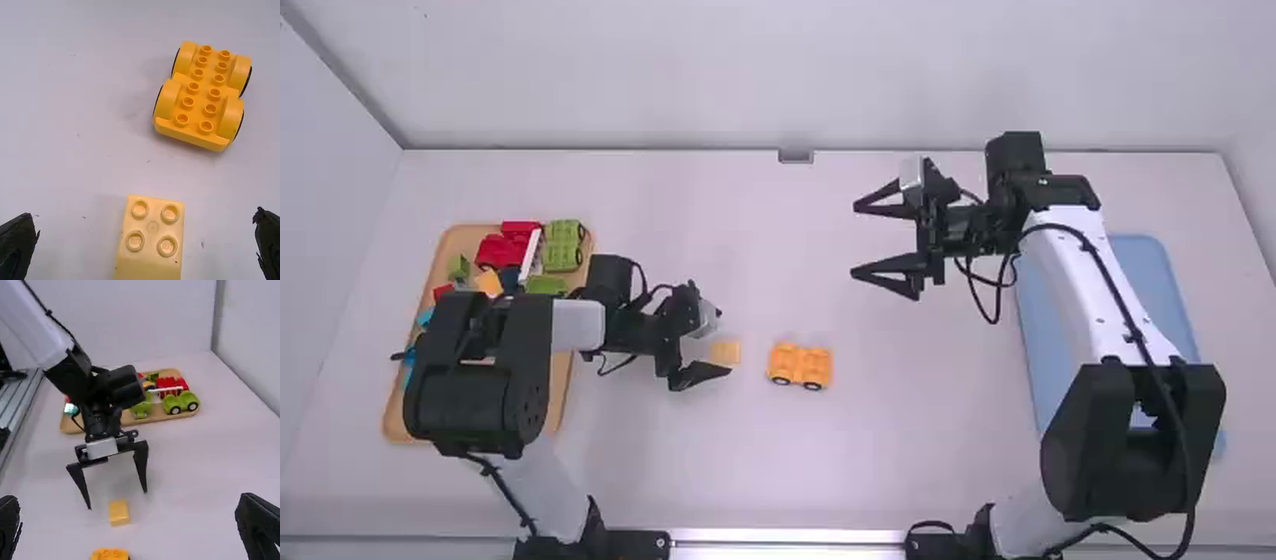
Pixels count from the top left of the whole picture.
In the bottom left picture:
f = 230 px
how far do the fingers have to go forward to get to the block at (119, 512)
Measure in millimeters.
218mm
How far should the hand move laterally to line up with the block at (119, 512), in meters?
0.017m to the left
